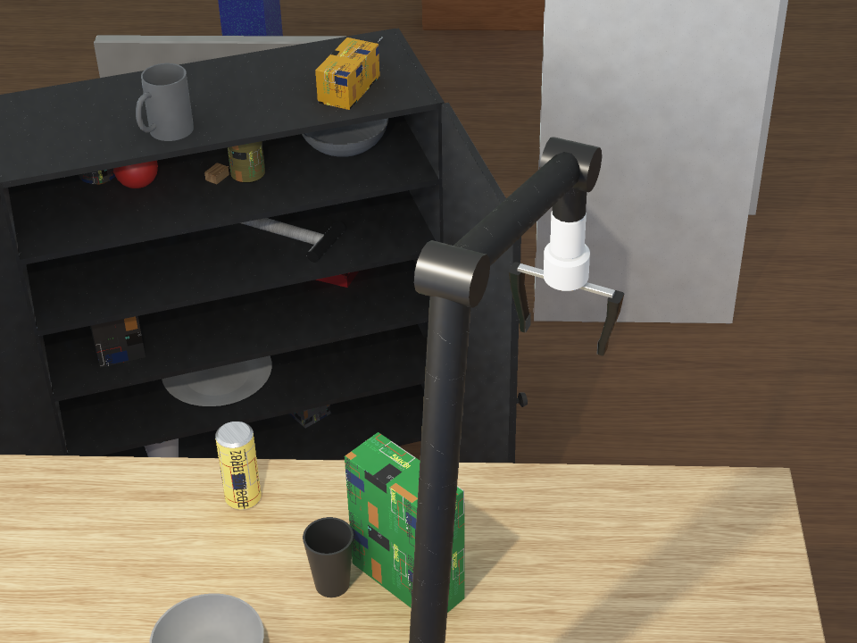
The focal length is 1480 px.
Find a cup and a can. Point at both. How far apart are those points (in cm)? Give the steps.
Cup: pixel (329, 555), depth ≈ 195.2 cm
Can: pixel (238, 465), depth ≈ 208.8 cm
Difference in the image plane ≈ 17.3 cm
Depth difference = 208.8 - 195.2 = 13.6 cm
Distance = √(difference in the image plane² + depth difference²) = √(17.3² + 13.6²) = 22.0 cm
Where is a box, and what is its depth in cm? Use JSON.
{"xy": [393, 518], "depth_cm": 191.9}
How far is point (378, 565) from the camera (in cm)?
201.5
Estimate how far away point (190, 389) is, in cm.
311.6
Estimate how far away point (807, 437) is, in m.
3.238
